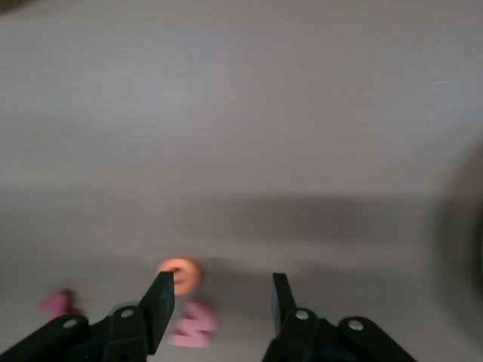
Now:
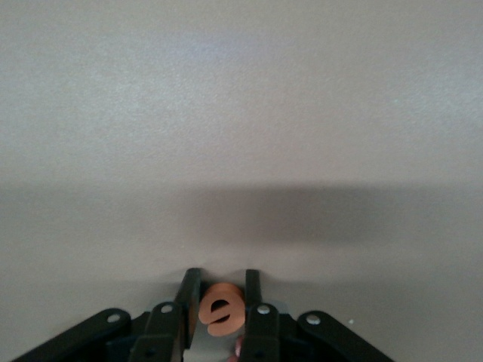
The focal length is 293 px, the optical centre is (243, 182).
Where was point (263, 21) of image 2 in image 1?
[212, 58]
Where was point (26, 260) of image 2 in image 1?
[33, 233]
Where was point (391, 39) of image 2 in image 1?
[309, 73]
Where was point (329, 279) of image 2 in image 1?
[261, 255]
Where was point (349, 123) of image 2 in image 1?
[277, 136]
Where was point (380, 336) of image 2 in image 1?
[300, 301]
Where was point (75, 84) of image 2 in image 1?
[73, 101]
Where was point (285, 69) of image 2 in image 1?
[229, 94]
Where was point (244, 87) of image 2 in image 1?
[198, 107]
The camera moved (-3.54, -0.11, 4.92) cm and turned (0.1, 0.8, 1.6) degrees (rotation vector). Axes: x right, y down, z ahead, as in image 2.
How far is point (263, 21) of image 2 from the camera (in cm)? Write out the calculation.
Match in image 1: (212, 58)
Lens distortion: small
With the camera's turn undone = (212, 58) rotated by (-0.1, -0.8, -1.6) degrees = (204, 59)
Parallax in x = 204 - 263 = -59 px
Pixels from centre = 204 - 243 = -39 px
Depth = (focal length × move right - pixels from centre × move ahead) / parallax = (293 × (-3.54) - (-39) × 4.92) / (-59) = (-1037.22 - (-191.88)) / (-59) = -845.34 / (-59) = 14.3 cm
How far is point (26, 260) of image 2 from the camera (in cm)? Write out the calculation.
Match in image 1: (33, 233)
Lens distortion: small
With the camera's turn undone = (33, 233) rotated by (-0.1, -0.8, -1.6) degrees = (28, 240)
Parallax in y = 240 - 260 = -20 px
Pixels from centre = 240 - 182 = 58 px
Depth = (focal length × move down - pixels from centre × move ahead) / parallax = (293 × (-0.11) - 58 × 4.92) / (-20) = (-32.23 - 285.36) / (-20) = -317.59 / (-20) = 15.9 cm
